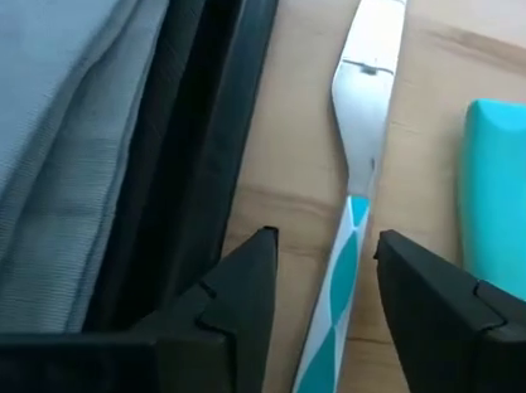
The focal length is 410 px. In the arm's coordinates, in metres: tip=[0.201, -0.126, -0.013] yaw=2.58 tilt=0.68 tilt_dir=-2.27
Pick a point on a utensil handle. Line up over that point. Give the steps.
Utensil handle: at (338, 277)
Where the gripper would land: (333, 253)
Offset right in the picture ≈ 0.002 m
Offset up in the picture ≈ -0.006 m
Picture right, in the arm's axes = (cos(yaw), sin(yaw)) = (cos(2.58), sin(2.58)) = (-0.846, 0.533)
Picture up, in the arm's axes = (-sin(yaw), cos(yaw)) = (-0.533, -0.846)
Move = offset right × picture right + offset up × picture up = 0.002 × (-0.846, 0.533) + (-0.006) × (-0.533, -0.846) = (0.002, 0.006) m
New position = tip + move = (0.201, -0.126) + (0.002, 0.006) = (0.203, -0.120) m
Length of the move = √(0.002² + 0.006²) = 0.006 m
Lined up already (within 0.02 m)? 0.006 < 0.02, so yes
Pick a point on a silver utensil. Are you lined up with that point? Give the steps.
Silver utensil: at (363, 121)
Where the gripper would land: (333, 253)
Offset right in the picture ≈ 0.011 m
Offset up in the picture ≈ 0.040 m
Picture right, in the arm's axes = (cos(yaw), sin(yaw)) = (cos(2.58), sin(2.58)) = (-0.846, 0.533)
Picture up, in the arm's axes = (-sin(yaw), cos(yaw)) = (-0.533, -0.846)
Move = offset right × picture right + offset up × picture up = 0.011 × (-0.846, 0.533) + 0.040 × (-0.533, -0.846) = (-0.031, -0.028) m
New position = tip + move = (0.201, -0.126) + (-0.031, -0.028) = (0.170, -0.154) m
Length of the move = √((-0.031)² + (-0.028)²) = 0.042 m
Lined up (within 0.02 m)? 0.042 ≥ 0.02, so no
